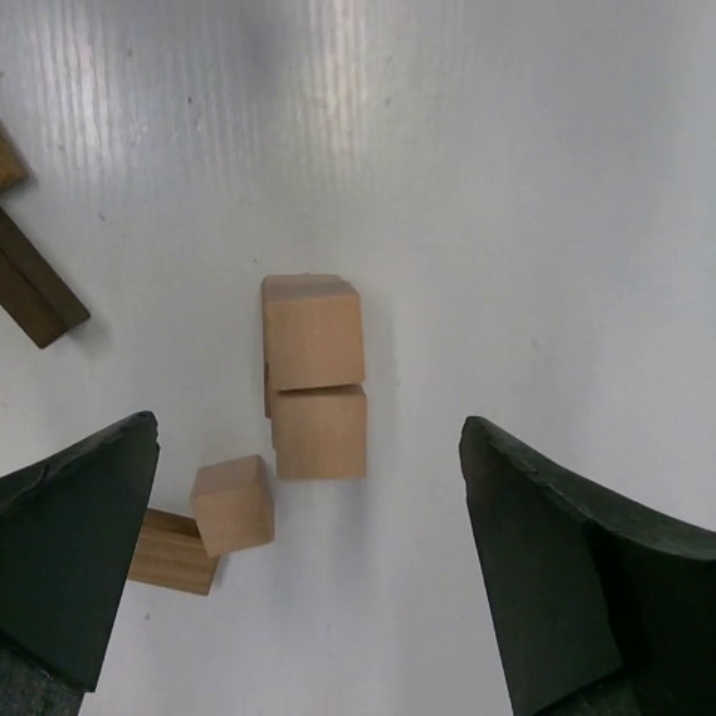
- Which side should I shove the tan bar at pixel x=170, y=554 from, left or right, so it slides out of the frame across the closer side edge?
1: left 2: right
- 2
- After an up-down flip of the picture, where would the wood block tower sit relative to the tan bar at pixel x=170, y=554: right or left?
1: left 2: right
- 2
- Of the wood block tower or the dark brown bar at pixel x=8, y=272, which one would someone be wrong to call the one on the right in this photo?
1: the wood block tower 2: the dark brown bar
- 2
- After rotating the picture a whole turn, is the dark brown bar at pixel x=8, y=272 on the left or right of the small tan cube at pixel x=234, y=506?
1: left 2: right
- 1
